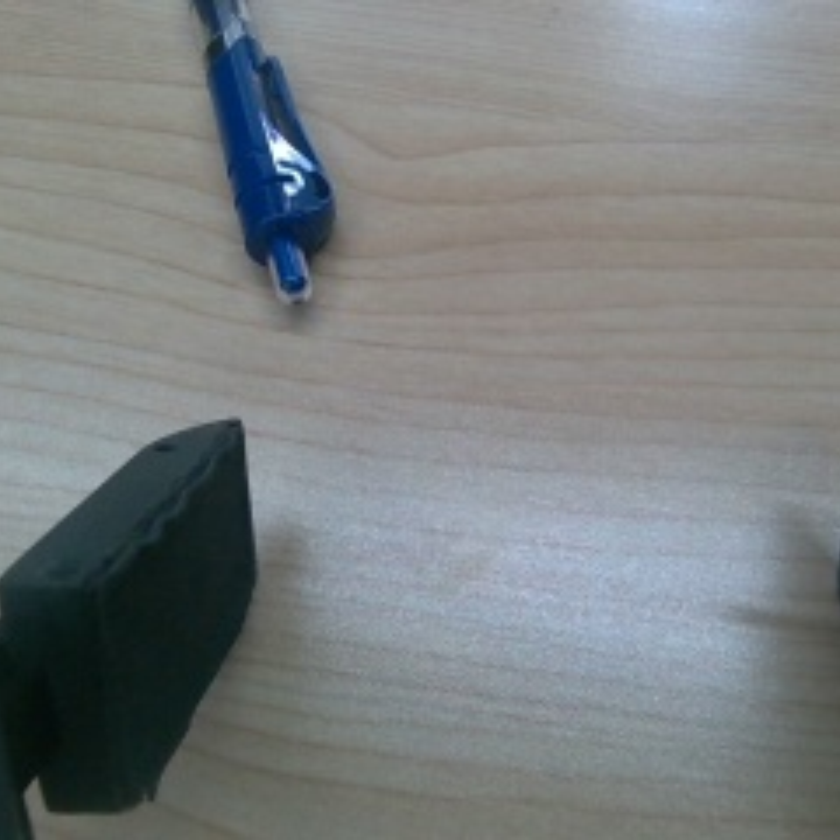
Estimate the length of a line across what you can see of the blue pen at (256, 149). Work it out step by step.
True size ~ 1.5 cm
Opposite edges: (227, 156), (309, 137)
Size in the image = sqrt((309 - 227)**2 + (156 - 137)**2) = 84 px
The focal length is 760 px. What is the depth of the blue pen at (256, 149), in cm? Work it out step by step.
Depth = focal length * true size / size in the image = 760 * 1.5 / 84 = 13.6 cm
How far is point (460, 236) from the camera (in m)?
0.13
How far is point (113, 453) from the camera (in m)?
0.11
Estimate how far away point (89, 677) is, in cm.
6.1
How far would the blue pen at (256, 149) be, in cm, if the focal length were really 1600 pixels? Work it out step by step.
Depth = focal length * true size / size in the image = 1600 * 1.5 / 84 = 28.6 cm
